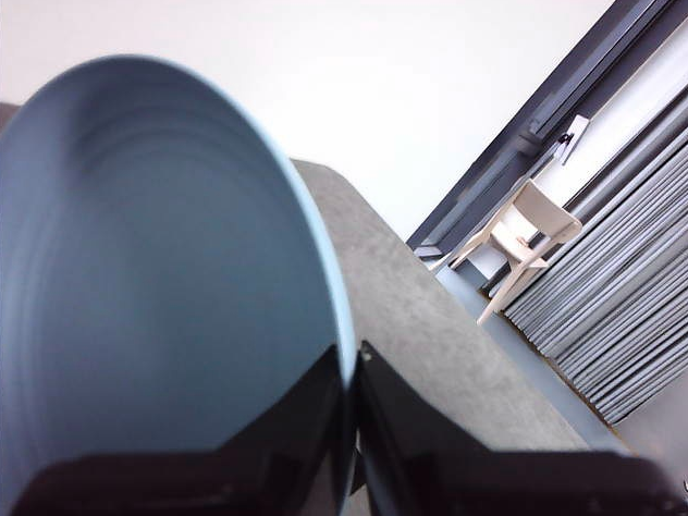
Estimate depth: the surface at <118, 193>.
In this image, the depth of the surface at <118, 193> is roughly 18.8 centimetres.
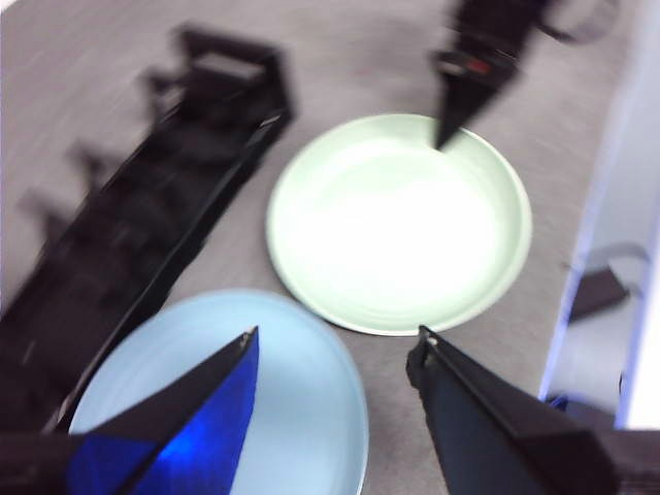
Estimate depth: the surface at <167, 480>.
In this image, the depth of the surface at <167, 480> is roughly 7.3 centimetres.
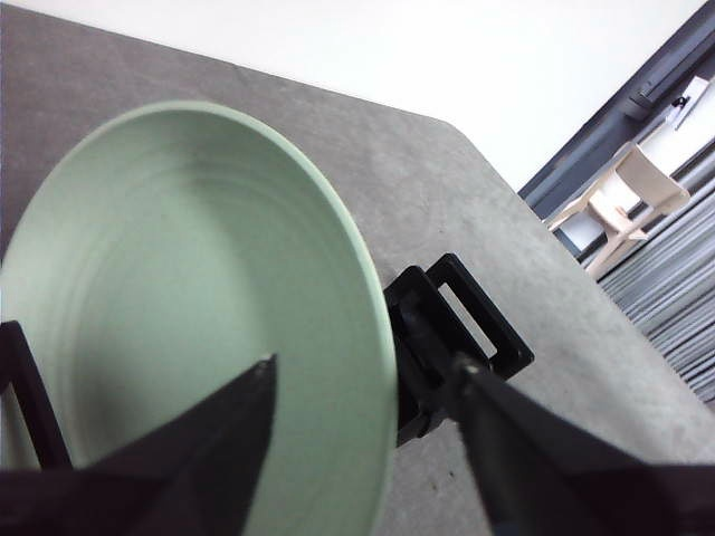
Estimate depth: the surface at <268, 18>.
In this image, the depth of the surface at <268, 18> is roughly 60.1 centimetres.
